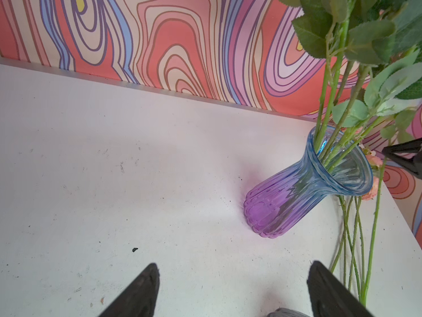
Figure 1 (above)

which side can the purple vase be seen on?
right
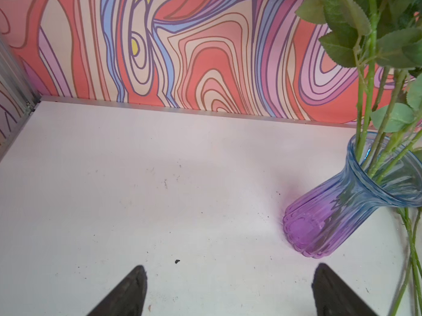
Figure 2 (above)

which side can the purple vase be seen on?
right
